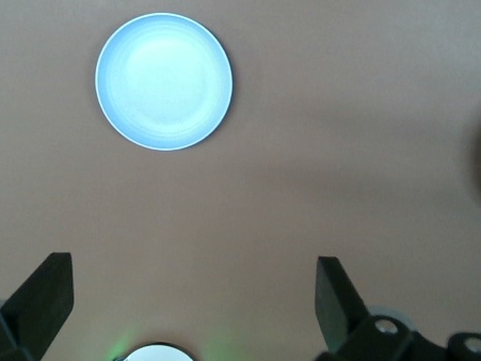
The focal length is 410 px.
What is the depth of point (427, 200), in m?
0.65
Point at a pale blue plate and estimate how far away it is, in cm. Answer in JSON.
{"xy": [164, 74], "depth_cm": 61.4}
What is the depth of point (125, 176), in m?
0.65
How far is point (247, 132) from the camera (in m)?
0.63
